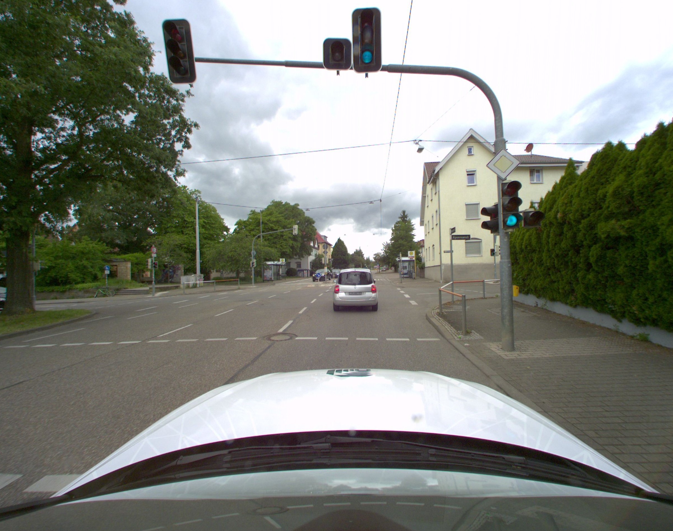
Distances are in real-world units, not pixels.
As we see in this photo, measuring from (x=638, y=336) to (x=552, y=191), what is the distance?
161 inches

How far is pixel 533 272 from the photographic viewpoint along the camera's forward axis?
813cm

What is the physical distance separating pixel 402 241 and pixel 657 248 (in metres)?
66.4

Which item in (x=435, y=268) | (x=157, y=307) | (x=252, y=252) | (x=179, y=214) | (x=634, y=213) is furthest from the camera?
(x=179, y=214)

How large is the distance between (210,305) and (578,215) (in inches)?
570

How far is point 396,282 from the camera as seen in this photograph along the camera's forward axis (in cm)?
3029

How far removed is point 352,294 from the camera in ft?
30.5

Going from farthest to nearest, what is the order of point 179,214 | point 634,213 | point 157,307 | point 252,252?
1. point 179,214
2. point 252,252
3. point 157,307
4. point 634,213

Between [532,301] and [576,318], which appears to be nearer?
[576,318]

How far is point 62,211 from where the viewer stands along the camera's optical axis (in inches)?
412

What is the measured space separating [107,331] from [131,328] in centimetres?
55

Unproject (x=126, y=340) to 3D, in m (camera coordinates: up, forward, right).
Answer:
(-1.81, 6.72, -5.09)

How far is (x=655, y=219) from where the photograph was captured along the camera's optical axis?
381cm

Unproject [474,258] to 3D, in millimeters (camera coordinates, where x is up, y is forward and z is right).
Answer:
(582, 22660, 11798)

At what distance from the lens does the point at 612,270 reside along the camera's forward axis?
15.7 ft

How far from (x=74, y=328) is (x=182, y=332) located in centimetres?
458

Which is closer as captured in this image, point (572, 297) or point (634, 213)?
point (634, 213)

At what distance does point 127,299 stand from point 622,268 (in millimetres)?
28214

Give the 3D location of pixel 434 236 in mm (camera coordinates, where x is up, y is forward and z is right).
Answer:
(2873, 26458, 9765)

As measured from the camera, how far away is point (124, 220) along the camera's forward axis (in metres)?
38.1

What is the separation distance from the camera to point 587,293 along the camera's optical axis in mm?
5720

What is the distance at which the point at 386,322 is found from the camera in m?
7.82

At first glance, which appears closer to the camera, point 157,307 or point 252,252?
point 157,307
